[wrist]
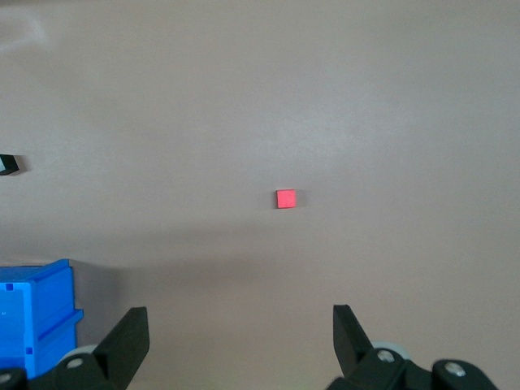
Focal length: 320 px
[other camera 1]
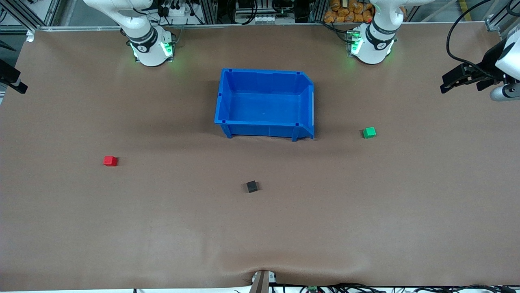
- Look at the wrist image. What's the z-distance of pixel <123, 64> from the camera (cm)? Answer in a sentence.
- The camera is 66 cm from pixel <123, 64>.
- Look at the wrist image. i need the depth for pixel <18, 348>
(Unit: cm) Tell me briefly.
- Maybe 67 cm.
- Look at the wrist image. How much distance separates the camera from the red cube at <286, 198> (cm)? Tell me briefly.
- About 64 cm.
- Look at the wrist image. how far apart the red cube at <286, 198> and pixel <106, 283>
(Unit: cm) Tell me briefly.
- 44 cm or so.
